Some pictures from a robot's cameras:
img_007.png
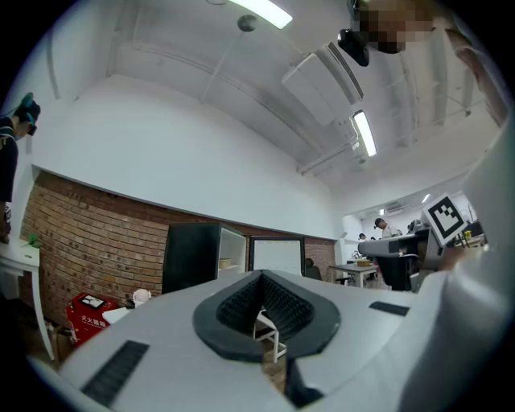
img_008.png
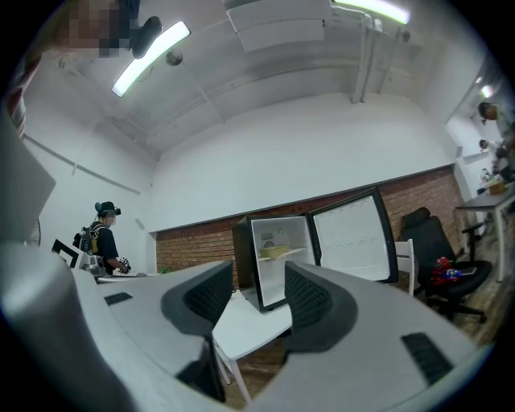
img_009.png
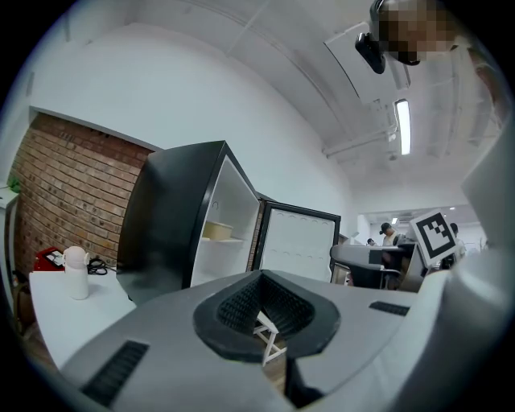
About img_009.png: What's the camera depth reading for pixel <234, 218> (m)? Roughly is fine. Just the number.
0.6
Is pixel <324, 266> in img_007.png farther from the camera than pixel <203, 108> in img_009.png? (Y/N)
Y
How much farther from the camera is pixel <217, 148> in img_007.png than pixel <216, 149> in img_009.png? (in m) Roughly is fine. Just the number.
1.1
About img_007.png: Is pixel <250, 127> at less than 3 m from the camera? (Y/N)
Y
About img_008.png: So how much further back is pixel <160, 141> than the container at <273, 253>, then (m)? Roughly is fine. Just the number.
1.3
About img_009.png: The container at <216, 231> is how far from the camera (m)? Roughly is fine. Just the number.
0.3
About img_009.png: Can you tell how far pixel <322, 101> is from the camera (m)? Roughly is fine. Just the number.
1.4
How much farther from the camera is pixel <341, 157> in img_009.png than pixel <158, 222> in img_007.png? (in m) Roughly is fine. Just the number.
1.4
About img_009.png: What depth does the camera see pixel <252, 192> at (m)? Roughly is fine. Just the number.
0.5
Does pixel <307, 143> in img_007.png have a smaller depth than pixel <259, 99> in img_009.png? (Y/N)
N
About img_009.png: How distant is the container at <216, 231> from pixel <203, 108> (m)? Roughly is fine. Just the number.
1.1
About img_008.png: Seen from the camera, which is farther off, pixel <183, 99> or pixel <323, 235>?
pixel <183, 99>
